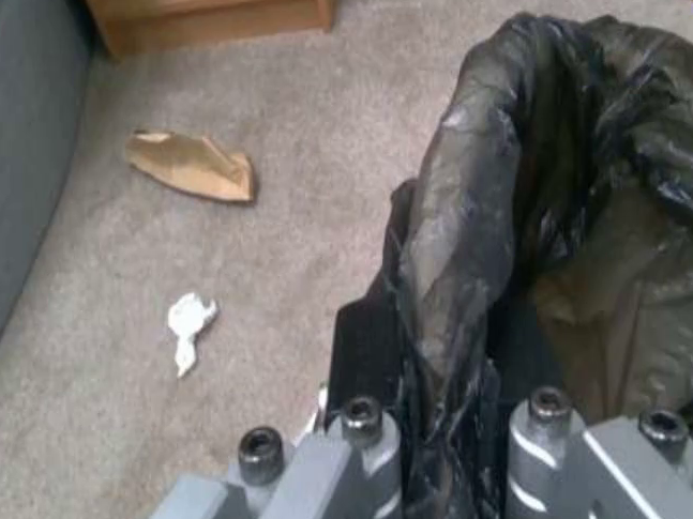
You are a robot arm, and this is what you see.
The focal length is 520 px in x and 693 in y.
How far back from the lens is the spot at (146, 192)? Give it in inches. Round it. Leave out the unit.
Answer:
30
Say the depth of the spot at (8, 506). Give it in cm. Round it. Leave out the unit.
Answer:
57
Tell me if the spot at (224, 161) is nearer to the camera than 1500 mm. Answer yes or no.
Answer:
yes
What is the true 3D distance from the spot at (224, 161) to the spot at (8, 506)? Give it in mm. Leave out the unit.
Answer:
381
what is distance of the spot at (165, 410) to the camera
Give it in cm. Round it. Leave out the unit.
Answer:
59
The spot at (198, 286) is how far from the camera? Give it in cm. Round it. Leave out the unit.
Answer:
66
